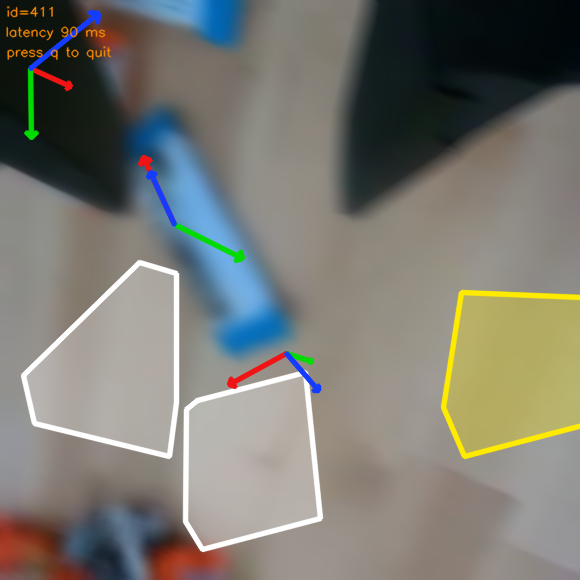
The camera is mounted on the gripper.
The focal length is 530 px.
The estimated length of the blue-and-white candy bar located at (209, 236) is 0.093 m.
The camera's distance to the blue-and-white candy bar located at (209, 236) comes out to 0.188 m.
